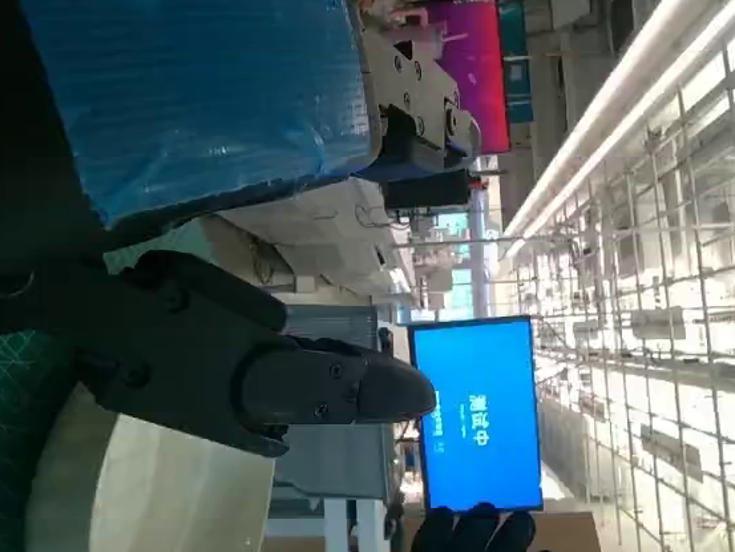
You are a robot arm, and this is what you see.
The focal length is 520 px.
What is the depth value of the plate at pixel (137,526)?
about 0.341 m

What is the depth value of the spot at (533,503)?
about 1.427 m

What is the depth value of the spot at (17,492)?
about 0.254 m

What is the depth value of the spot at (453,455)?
about 1.486 m

